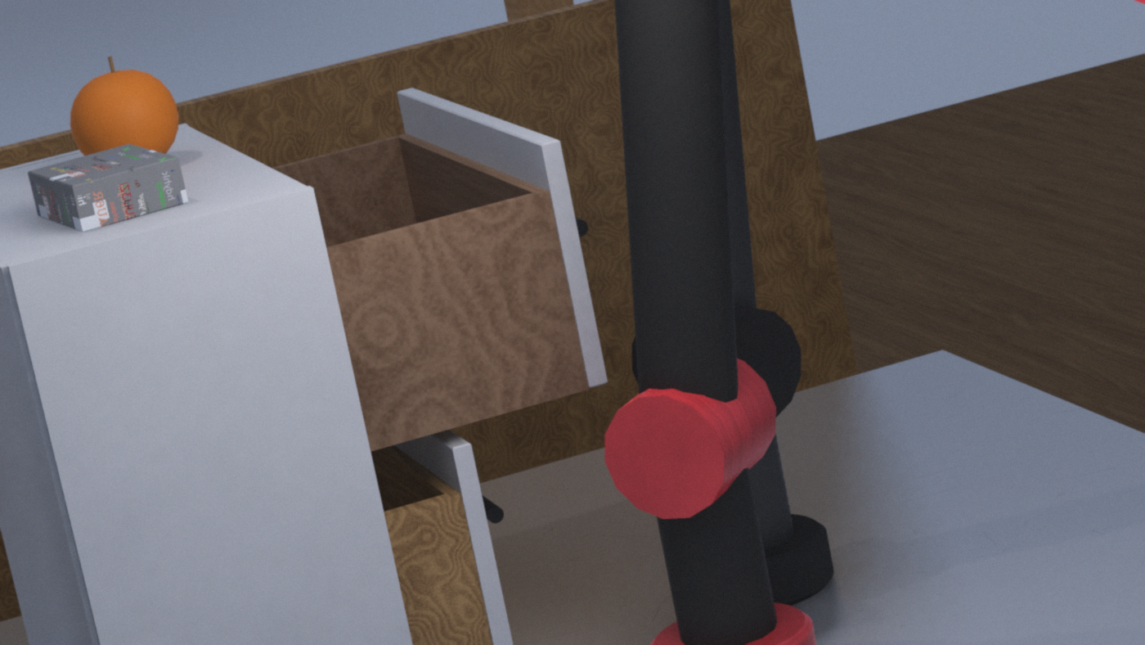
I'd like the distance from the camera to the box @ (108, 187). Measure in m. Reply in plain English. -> It's about 1.91 metres away.
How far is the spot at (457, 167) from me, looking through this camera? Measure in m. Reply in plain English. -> The spot at (457, 167) sits about 2.12 metres away.
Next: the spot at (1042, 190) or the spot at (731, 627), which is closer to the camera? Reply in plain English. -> That would be the spot at (731, 627).
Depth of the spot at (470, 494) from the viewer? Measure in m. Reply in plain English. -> 1.98 metres from the camera.
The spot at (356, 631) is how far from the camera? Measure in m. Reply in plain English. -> It's 1.96 metres away.
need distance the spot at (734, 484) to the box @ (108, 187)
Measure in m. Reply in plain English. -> About 0.40 metres, straight-line.
